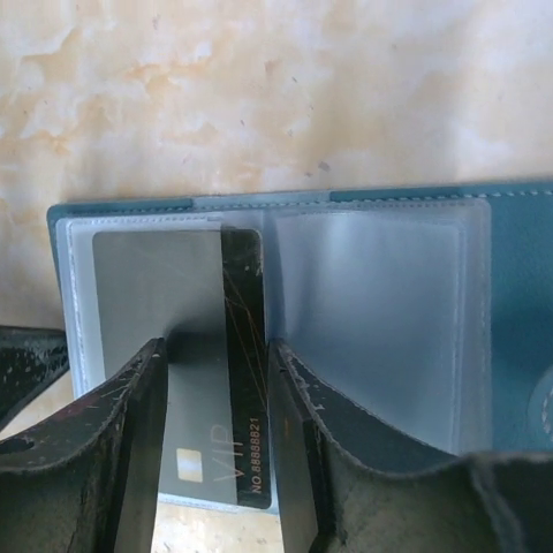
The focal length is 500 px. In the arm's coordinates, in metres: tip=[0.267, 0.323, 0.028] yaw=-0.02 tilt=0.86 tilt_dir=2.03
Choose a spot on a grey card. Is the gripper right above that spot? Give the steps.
Grey card: at (156, 288)
Going straight down, the gripper lands at: (219, 347)
Error right in the picture ≈ -0.021 m
Error up in the picture ≈ 0.017 m
Picture right, in the arm's axes = (cos(yaw), sin(yaw)) = (cos(-0.02), sin(-0.02)) = (1.000, -0.020)
Picture up, in the arm's axes = (-sin(yaw), cos(yaw)) = (0.020, 1.000)
Move = error right × picture right + error up × picture up = -0.021 × (1.000, -0.020) + 0.017 × (0.020, 1.000) = (-0.021, 0.017) m
Goal = tip + move = (0.267, 0.323) + (-0.021, 0.017) = (0.246, 0.340) m
Distance to move = √((-0.021)² + 0.017²) = 0.027 m
Lined up (within 0.02 m)? 0.027 ≥ 0.02, so no
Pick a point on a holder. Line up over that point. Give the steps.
Holder: at (525, 265)
Going straight down, the gripper lands at: (219, 347)
Error right in the picture ≈ 0.078 m
Error up in the picture ≈ 0.028 m
Picture right, in the arm's axes = (cos(yaw), sin(yaw)) = (cos(-0.02), sin(-0.02)) = (1.000, -0.020)
Picture up, in the arm's axes = (-sin(yaw), cos(yaw)) = (0.020, 1.000)
Move = error right × picture right + error up × picture up = 0.078 × (1.000, -0.020) + 0.028 × (0.020, 1.000) = (0.079, 0.026) m
Goal = tip + move = (0.267, 0.323) + (0.079, 0.026) = (0.346, 0.349) m
Distance to move = √(0.079² + 0.026²) = 0.083 m
Lined up already (within 0.02 m)? 0.083 ≥ 0.02, so no
